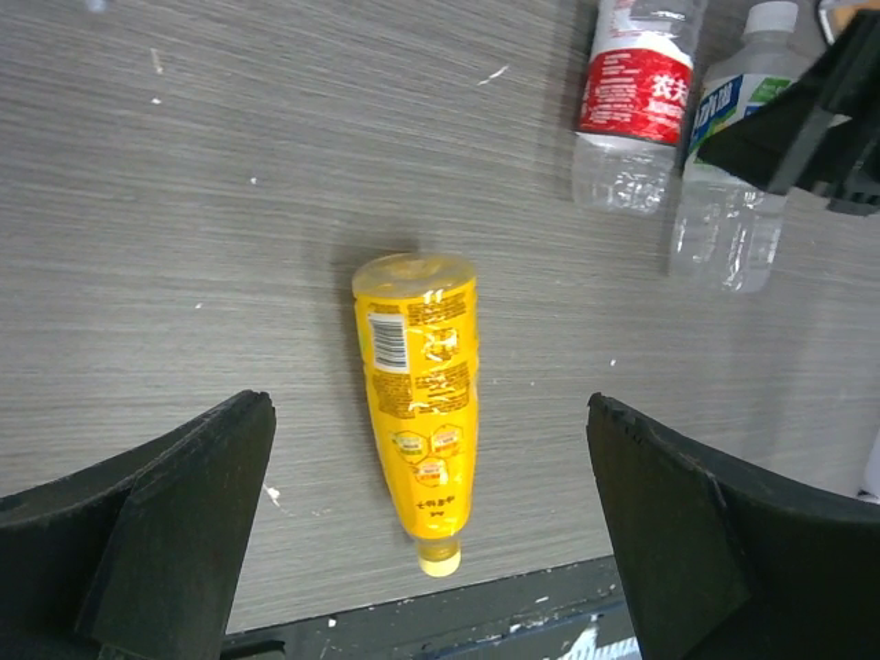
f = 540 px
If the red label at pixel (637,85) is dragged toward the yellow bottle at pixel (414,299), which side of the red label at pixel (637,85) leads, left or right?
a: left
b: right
a
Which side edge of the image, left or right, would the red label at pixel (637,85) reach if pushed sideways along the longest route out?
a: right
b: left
b
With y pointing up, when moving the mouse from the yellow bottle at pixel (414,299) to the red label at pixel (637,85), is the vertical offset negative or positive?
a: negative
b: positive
b
